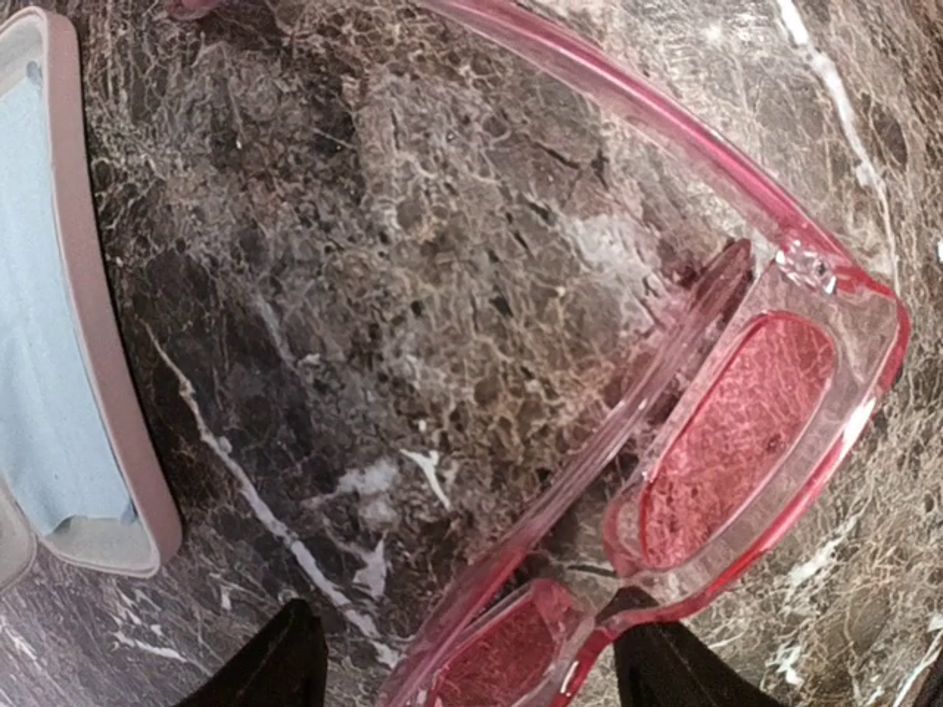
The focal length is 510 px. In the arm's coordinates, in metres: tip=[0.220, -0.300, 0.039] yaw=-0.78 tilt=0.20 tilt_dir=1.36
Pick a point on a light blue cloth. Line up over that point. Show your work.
Light blue cloth: pixel (61, 470)
Spot straight below the gripper: (481, 550)
Gap right in the image ≈ -0.132 m
Gap up in the image ≈ 0.011 m
Image right, in the arm's axes = (cos(yaw), sin(yaw)) = (cos(-0.78), sin(-0.78)) = (0.711, -0.703)
Image up, in the arm's axes = (-sin(yaw), cos(yaw)) = (0.703, 0.711)
Move = gap right * image right + gap up * image up = -0.132 * (0.711, -0.703) + 0.011 * (0.703, 0.711) = (-0.086, 0.101) m
Target = tip + move = (0.220, -0.300) + (-0.086, 0.101) = (0.134, -0.199) m
Length of the move = sqrt((-0.086)^2 + 0.101^2) = 0.133 m
Lined up to begin with (within 0.02 m)? 0.133 >= 0.02, so no
